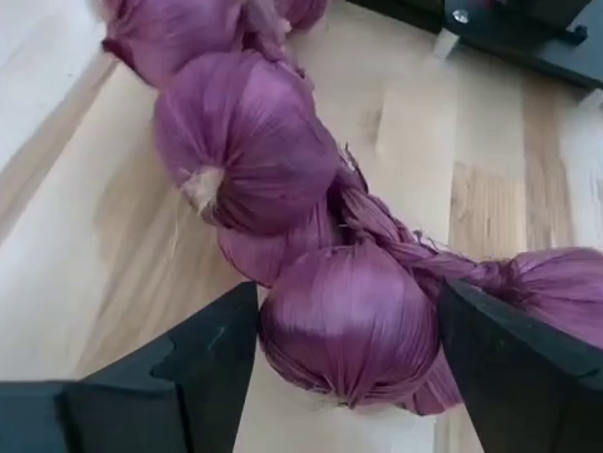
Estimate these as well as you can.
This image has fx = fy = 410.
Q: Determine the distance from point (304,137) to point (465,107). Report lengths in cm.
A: 17 cm
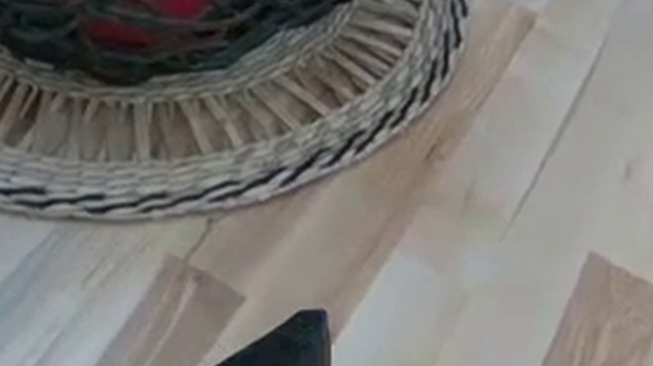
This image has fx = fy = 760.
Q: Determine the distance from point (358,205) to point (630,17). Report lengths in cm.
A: 24 cm
